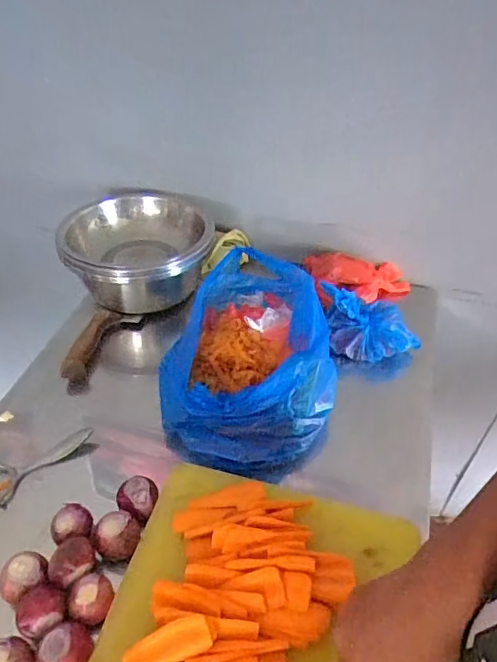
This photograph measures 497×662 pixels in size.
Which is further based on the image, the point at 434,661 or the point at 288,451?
the point at 288,451

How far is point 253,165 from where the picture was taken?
771mm

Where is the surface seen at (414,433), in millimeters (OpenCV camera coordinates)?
(373, 230, 1152)

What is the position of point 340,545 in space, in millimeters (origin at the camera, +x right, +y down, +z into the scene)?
(99, 231, 549)

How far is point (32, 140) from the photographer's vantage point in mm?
907

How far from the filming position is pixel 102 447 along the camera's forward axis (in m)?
1.497

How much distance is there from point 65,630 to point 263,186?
0.649m

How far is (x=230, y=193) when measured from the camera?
2.901 feet

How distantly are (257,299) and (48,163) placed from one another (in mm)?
488

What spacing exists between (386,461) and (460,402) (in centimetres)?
23.0

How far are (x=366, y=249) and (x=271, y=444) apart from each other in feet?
1.522

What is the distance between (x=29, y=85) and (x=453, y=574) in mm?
840

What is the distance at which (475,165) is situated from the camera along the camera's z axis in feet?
2.435

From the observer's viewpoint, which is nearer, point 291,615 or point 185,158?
point 291,615

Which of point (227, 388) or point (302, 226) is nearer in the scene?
point (227, 388)

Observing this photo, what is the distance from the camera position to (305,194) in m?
0.824

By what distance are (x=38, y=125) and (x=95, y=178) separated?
0.130 m

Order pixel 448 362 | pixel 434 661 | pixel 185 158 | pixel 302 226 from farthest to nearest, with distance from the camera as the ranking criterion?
pixel 448 362 > pixel 302 226 > pixel 185 158 > pixel 434 661

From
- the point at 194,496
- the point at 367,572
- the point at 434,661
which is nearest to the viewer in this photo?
the point at 434,661

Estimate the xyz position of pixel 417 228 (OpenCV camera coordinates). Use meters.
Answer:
(0.289, -0.176, 0.876)

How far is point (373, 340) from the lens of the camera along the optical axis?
0.780m

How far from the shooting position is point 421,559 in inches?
15.72

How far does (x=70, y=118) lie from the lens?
81.2 cm
